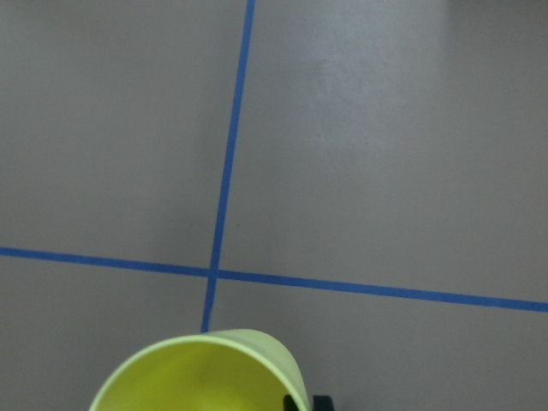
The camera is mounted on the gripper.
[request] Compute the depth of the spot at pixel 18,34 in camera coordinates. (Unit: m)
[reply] 0.499 m
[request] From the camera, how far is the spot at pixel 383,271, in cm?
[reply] 43.2 cm
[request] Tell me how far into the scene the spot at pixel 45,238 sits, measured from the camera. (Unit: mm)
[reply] 462 mm
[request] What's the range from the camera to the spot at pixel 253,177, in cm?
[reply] 45.5 cm
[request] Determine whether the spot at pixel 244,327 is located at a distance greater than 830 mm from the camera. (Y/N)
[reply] N
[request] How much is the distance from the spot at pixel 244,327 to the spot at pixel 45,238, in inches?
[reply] 10.0 in
